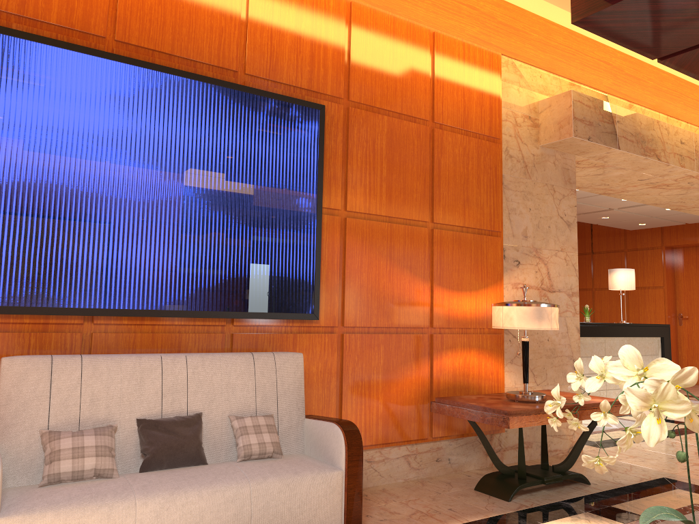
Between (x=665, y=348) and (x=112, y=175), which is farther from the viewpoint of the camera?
(x=665, y=348)

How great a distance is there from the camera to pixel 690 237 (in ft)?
38.2

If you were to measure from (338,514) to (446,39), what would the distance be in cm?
363

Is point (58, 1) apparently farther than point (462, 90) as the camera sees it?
No

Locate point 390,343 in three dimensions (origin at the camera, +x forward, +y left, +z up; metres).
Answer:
(4.31, -0.29, -0.75)

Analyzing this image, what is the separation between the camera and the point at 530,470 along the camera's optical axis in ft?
13.9

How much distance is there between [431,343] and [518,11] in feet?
10.3

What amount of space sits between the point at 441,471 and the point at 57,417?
2.81m

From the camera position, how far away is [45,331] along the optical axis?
3.12m

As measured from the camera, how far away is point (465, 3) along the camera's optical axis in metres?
5.11

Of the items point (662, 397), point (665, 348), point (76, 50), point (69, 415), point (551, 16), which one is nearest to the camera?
point (662, 397)

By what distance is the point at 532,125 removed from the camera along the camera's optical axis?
18.0ft

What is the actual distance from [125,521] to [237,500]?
50 centimetres

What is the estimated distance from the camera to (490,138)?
5.12 metres

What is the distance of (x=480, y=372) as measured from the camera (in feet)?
15.6

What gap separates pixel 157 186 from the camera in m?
3.44

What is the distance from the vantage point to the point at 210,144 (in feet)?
12.0

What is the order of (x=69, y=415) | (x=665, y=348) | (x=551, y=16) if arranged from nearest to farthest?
(x=69, y=415), (x=551, y=16), (x=665, y=348)

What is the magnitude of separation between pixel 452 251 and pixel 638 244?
937 cm

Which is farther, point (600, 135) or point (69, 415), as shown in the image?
point (600, 135)

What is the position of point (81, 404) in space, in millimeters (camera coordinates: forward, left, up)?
(2892, 1281, -796)

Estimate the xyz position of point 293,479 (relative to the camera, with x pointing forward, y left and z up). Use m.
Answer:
(3.00, 0.28, -1.20)

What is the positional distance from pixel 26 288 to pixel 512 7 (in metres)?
4.56
